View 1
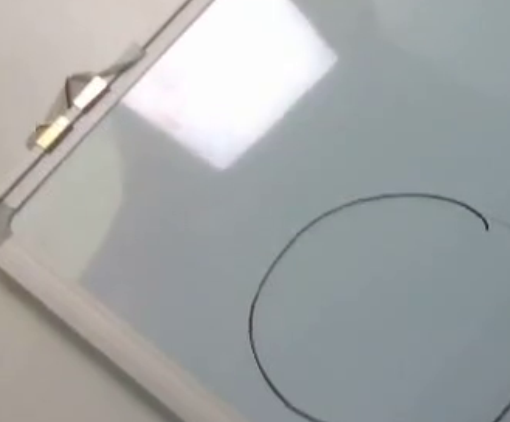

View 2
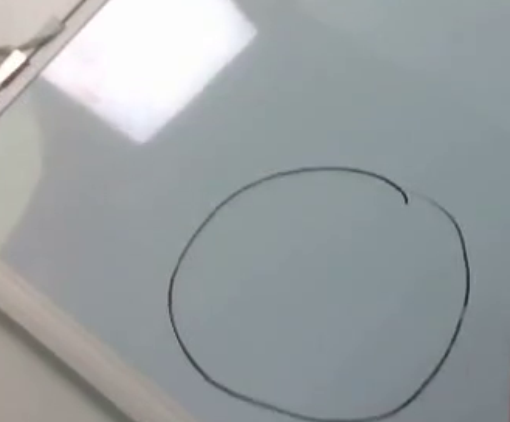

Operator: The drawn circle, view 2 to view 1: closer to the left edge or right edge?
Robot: right edge
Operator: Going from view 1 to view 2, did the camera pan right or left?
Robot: right
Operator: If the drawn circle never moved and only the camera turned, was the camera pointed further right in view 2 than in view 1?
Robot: yes
